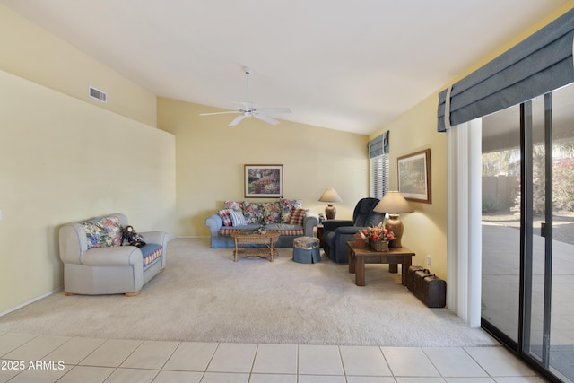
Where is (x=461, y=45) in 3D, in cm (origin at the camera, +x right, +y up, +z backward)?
(148, 124, -220)

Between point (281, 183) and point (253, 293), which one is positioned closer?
point (253, 293)

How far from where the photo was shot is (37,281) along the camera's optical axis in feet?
10.1

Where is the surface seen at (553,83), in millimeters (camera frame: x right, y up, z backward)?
(1580, 637, -1534)

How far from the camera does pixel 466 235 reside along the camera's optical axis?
2.48m

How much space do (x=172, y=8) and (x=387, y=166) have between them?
4377 mm

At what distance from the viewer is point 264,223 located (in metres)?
5.96

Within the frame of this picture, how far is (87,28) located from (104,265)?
3.10m

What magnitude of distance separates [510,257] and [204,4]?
3.70 meters

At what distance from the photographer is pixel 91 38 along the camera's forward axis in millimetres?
3686

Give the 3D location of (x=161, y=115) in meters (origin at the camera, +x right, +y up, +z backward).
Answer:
(-3.03, 1.85, -6.28)

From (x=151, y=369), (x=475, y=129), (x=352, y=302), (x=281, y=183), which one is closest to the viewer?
(x=151, y=369)

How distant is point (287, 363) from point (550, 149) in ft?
8.14

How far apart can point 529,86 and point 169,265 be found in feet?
15.8

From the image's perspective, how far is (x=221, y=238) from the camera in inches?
215

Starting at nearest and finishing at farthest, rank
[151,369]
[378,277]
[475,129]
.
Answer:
[151,369], [475,129], [378,277]

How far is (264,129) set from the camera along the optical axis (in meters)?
6.46

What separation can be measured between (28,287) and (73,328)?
1079 millimetres

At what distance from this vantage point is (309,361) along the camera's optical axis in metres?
2.01

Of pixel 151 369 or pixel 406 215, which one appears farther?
pixel 406 215

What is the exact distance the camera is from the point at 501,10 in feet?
5.71

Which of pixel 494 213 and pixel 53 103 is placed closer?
pixel 494 213

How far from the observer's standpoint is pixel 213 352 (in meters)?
2.13
